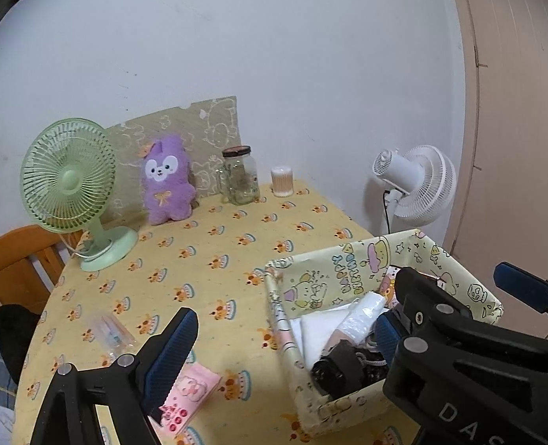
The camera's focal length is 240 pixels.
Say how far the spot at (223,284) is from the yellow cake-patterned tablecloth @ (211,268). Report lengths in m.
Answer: Somewhere around 0.051 m.
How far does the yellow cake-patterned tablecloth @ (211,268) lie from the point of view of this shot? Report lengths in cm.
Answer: 39.7 cm from the camera.
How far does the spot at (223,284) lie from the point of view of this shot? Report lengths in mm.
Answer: About 359 mm from the camera.
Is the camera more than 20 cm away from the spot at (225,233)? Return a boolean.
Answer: true
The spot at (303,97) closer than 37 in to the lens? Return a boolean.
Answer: true
